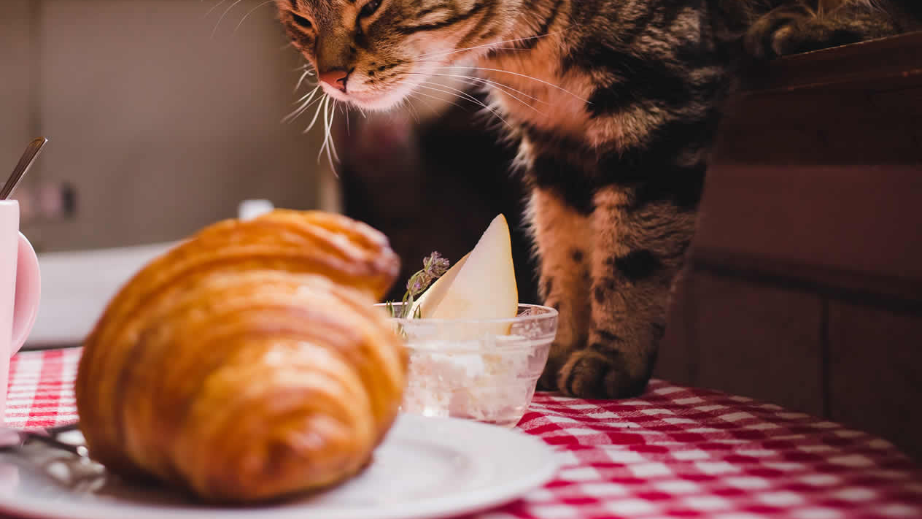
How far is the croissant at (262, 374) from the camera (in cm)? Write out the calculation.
Edges: (78, 361), (408, 359)
Actual span ≈ 12.2 cm
Span in pixels = √((408 − 78)² + (361 − 359)²) = 330 px
Focal length ≈ 1010 px
Distance = focal length × actual span ÷ span in pixels = 1010 × 12.2 ÷ 330 = 37.3 cm
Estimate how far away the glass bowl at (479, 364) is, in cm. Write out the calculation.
Edges: (383, 310), (556, 311)
Actual span ≈ 9.4 cm
Span in pixels = √((556 − 383)² + (311 − 310)²) = 173 px
Distance = focal length × actual span ÷ span in pixels = 1010 × 9.4 ÷ 173 = 54.9 cm
